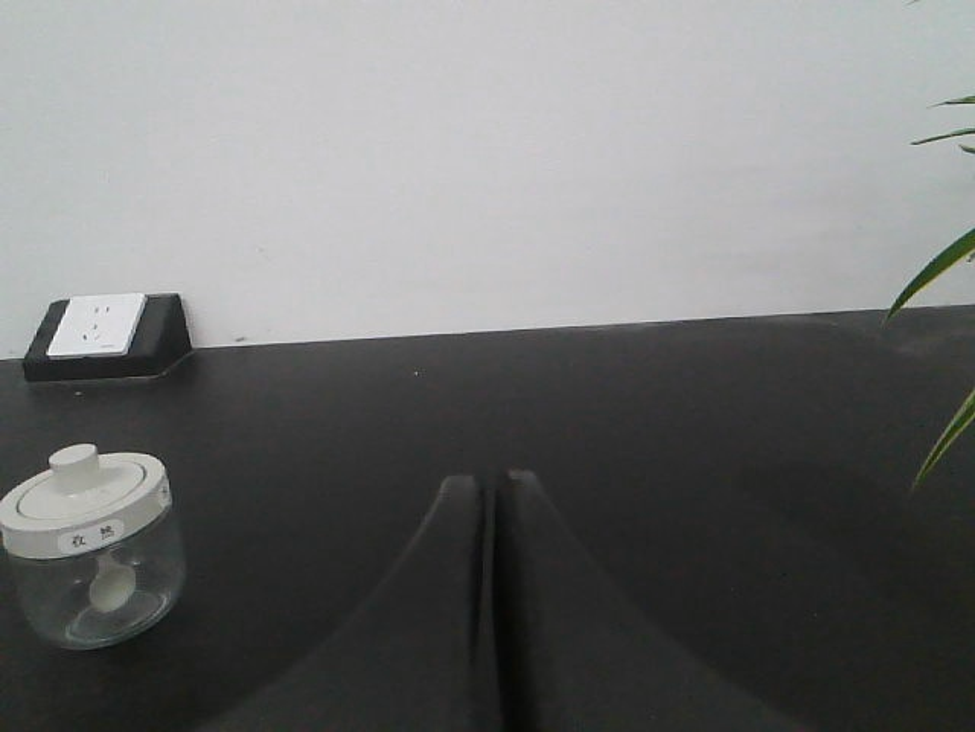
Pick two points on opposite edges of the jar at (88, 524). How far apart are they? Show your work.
Actual span ≈ 10.4 cm
Endpoints: (71, 445), (114, 642)
Span in the image = √((114 - 71)² + (642 - 445)²) = 202 px
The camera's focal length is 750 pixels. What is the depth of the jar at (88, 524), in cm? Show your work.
Depth = focal length · actual span / span in the image = 750 · 10.4 / 202 = 38.6 cm
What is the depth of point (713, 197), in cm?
83.0
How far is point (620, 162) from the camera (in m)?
0.82
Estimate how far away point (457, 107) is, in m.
0.80
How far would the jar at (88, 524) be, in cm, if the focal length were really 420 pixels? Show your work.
Depth = focal length · actual span / span in the image = 420 · 10.4 / 202 = 21.6 cm
